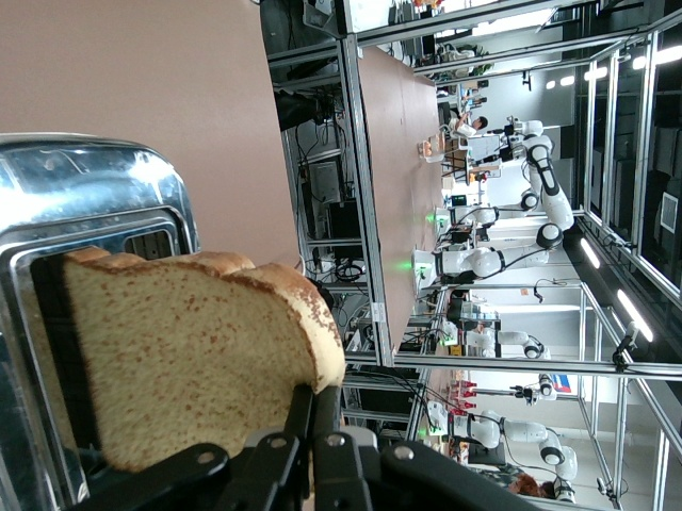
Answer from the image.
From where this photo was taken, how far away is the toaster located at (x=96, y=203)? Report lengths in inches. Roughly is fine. 8 inches
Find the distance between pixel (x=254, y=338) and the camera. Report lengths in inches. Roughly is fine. 6 inches
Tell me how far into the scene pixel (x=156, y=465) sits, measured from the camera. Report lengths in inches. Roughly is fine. 4 inches
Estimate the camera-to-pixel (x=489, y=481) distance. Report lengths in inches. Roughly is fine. 4 inches
